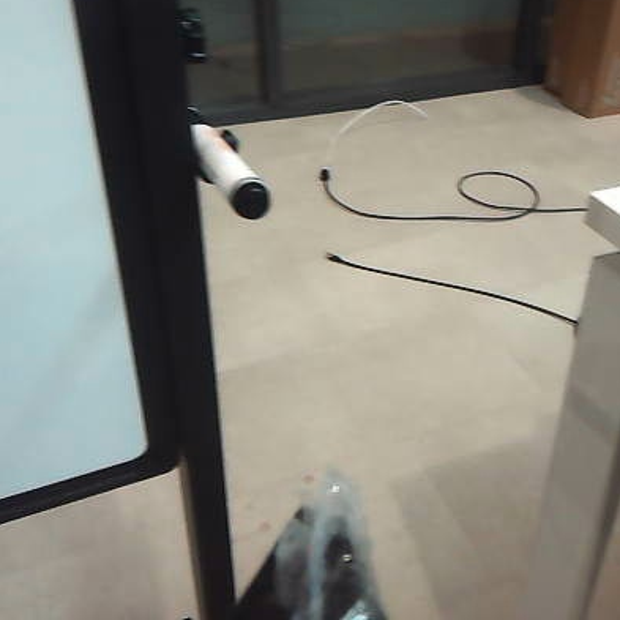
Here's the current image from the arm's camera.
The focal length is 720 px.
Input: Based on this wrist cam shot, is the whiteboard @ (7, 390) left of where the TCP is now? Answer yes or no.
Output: Yes
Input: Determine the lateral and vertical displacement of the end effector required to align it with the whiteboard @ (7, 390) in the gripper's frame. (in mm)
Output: left by 165 and down by 146
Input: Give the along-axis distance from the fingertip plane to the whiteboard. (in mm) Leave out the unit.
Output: 176
